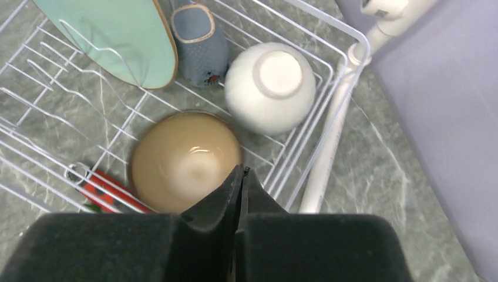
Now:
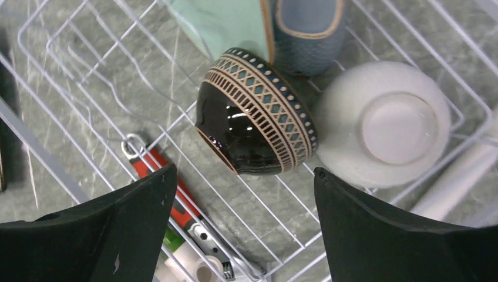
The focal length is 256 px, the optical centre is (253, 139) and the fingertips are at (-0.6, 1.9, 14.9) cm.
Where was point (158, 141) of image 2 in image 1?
[101, 161]
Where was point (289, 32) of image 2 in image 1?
[185, 41]
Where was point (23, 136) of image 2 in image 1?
out of view
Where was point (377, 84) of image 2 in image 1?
[257, 51]
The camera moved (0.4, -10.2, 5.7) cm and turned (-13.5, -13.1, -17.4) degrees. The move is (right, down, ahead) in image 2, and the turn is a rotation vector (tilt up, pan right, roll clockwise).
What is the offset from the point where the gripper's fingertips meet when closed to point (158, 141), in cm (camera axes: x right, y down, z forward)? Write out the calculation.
Match in image 1: (101, 161)
Lens distortion: small
With the camera's turn undone = (101, 161) rotated by (13.5, 13.1, 17.4) degrees = (178, 67)
Parallax in y = 67 - 141 = -74 px
Pixels from centre = 67 - 139 = -72 px
Depth = (focal length * move down - pixels from centre * move ahead) / parallax = (256 * (-10.2) - (-72) * 5.7) / (-74) = (-2611.2 - (-410.4)) / (-74) = -2200.8 / (-74) = 29.7 cm
Right of the camera = (x - centre x) * depth / focal length = (158 - 253) * 29.7 / 256 = -11.0 cm
Down from the camera = (y - centre y) * depth / focal length = (141 - 139) * 29.7 / 256 = 0.2 cm
From the fingertips = (right, down, depth) - fingertips = (-11.0, 0.2, 29.7) - (-0.6, 1.9, 14.9) = (-10.4, -1.7, 14.8) cm
Between the fingers? no
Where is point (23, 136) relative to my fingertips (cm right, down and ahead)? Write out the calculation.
Match in image 1: out of view, so can't triangulate
Depth ≈ 20.0 cm
Right of the camera ≈ -18.3 cm
Down from the camera ≈ -0.3 cm
From the fingertips = (right, down, depth) - fingertips = (-18.3, -0.3, 20.0) - (-0.6, 1.9, 14.9) = (-17.7, -2.2, 5.1) cm
Between the fingers? no
